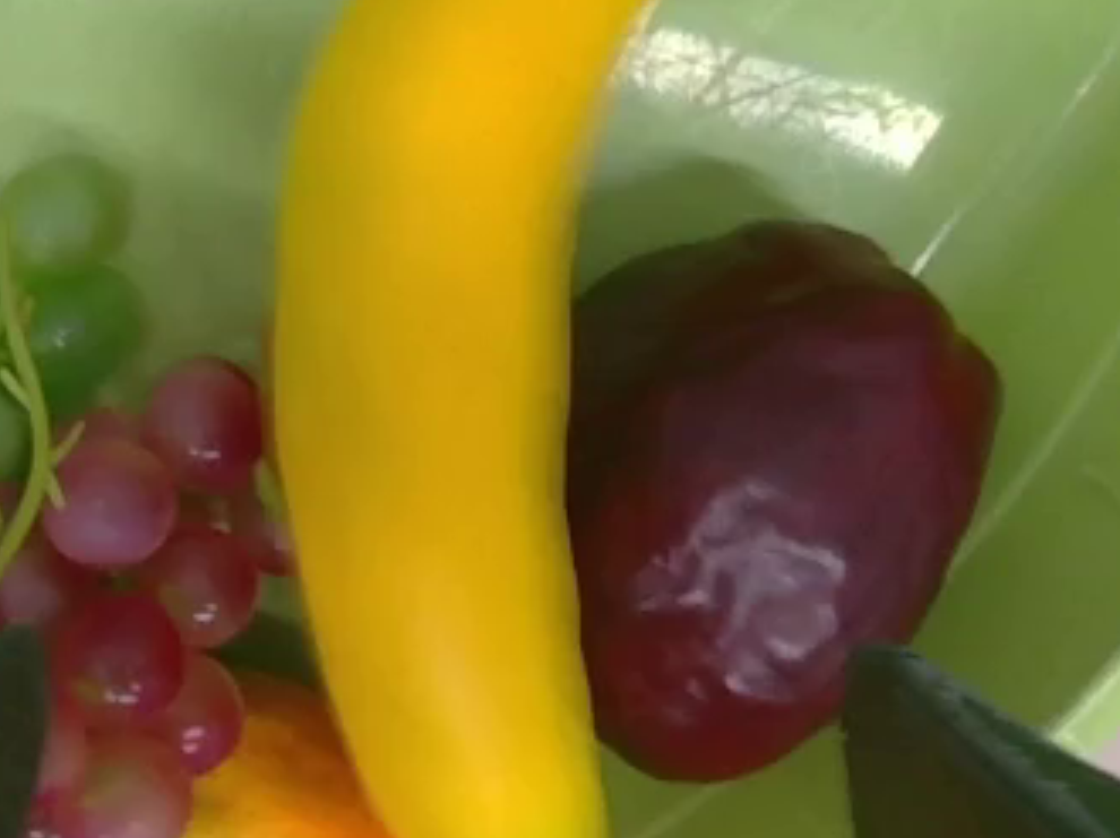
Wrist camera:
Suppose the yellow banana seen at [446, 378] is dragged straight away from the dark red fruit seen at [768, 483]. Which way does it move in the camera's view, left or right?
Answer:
left
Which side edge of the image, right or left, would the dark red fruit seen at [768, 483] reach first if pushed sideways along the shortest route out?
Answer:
right
